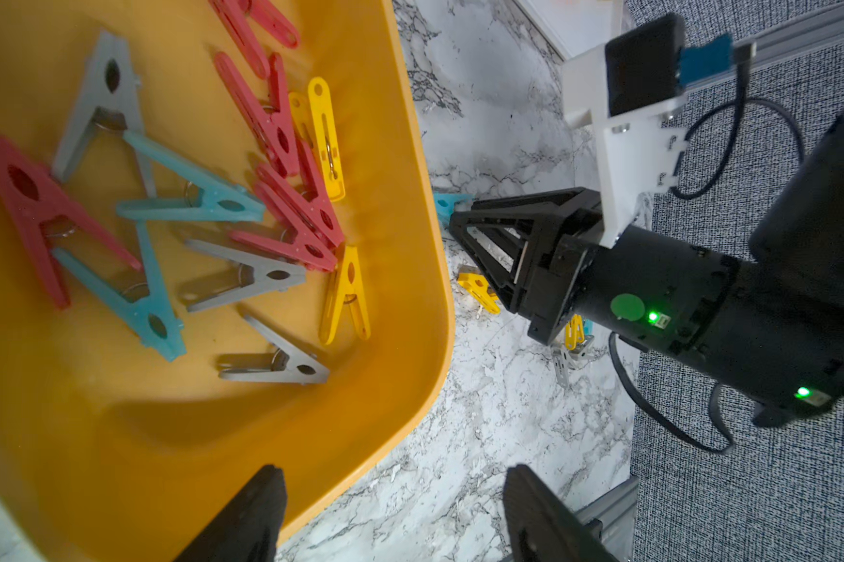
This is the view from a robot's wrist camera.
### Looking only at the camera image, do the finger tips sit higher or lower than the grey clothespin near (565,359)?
lower

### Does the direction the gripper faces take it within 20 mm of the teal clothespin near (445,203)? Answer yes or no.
no

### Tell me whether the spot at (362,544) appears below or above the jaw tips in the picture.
below

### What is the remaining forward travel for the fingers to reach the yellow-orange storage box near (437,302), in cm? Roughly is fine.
around 9 cm

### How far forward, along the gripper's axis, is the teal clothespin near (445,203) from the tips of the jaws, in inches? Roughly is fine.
around 8 in

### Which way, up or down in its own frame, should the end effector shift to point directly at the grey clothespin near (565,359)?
down

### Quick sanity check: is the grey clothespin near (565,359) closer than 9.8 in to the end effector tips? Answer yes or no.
no

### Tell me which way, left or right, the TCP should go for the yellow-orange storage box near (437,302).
right

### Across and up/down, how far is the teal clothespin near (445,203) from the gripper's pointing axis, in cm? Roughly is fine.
right by 5 cm, up by 3 cm

